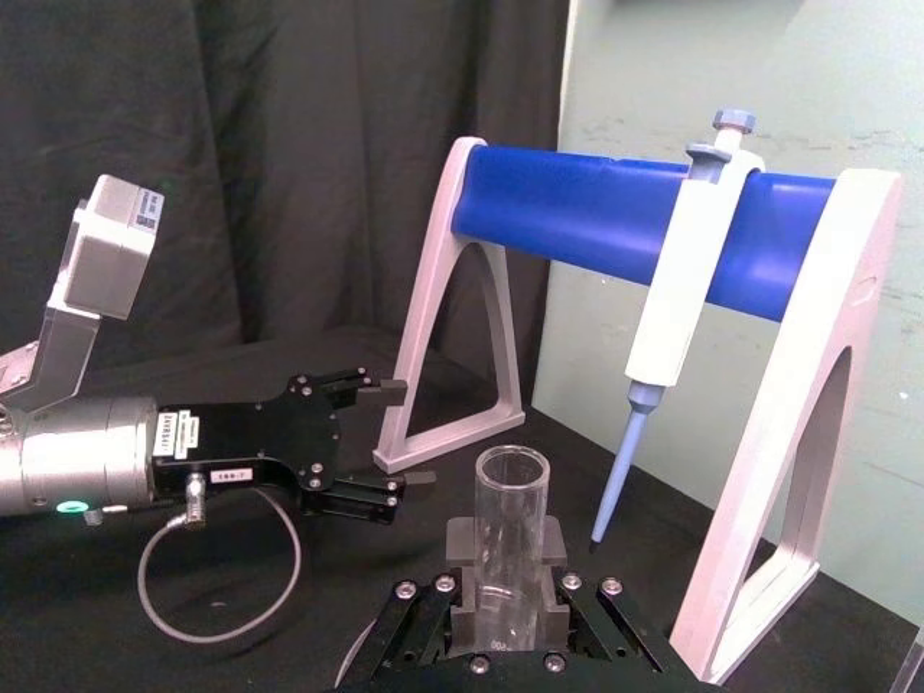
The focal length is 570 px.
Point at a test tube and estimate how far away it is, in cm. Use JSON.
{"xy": [511, 472], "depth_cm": 14.2}
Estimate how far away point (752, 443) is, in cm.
26.9
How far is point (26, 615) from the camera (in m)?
0.35
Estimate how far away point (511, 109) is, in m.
0.83
